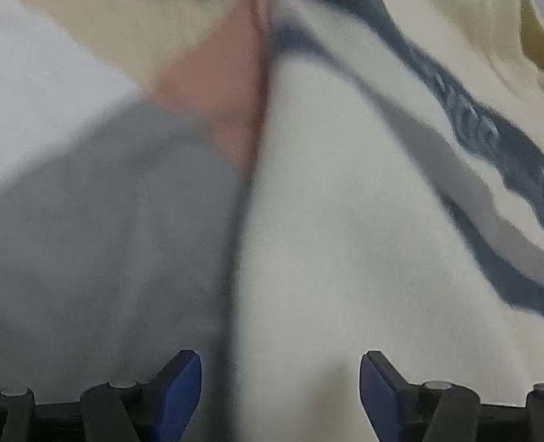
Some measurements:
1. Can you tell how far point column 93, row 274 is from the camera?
approx. 16.7 cm
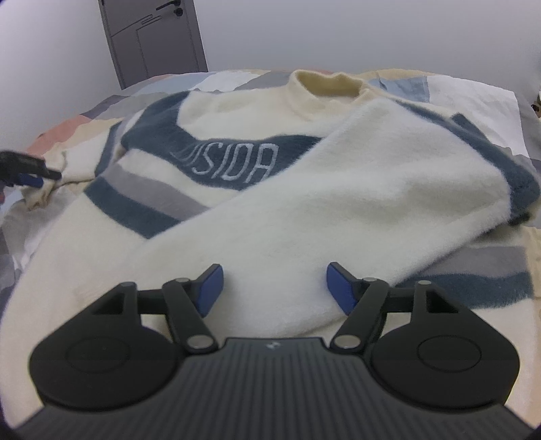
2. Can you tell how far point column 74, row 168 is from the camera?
approx. 33.7 cm
